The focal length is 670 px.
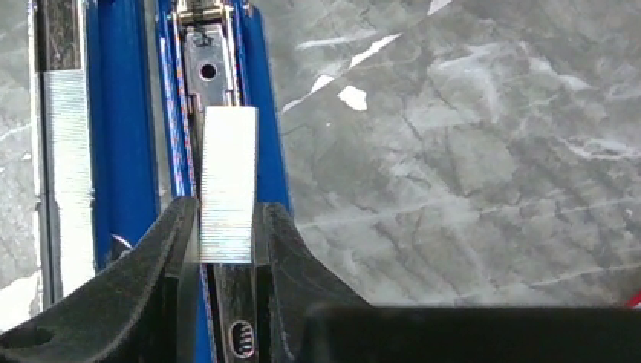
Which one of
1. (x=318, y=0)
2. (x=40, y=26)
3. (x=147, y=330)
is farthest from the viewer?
(x=318, y=0)

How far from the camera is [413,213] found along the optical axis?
20.5 centimetres

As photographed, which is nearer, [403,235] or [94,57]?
[94,57]

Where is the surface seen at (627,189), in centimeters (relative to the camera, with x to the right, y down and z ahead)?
(9.1, 0.2, 20.8)

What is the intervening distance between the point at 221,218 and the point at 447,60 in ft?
0.30

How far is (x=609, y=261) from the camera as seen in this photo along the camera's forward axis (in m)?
0.21

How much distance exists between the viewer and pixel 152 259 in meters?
0.10

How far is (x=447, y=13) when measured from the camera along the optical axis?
0.660 ft

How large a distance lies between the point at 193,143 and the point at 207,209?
0.03 metres

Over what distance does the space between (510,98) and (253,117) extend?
0.09 m

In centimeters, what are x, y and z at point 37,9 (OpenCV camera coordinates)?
(-7.5, -4.5, 16.6)

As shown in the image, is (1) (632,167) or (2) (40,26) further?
(1) (632,167)

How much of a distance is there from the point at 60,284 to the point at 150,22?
7.9 cm

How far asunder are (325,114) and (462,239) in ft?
0.18

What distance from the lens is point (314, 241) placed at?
203 mm

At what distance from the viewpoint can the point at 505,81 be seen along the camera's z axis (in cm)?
20.4

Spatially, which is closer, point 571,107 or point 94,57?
point 94,57

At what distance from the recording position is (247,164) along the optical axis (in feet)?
0.51

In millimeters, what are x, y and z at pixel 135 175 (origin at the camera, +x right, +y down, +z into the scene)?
(-53, -2, 186)

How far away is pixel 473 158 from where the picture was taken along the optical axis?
0.671 feet

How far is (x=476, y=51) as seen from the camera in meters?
0.20

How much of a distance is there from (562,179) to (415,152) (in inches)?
1.75

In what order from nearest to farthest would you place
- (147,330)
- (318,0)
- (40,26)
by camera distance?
(147,330), (40,26), (318,0)
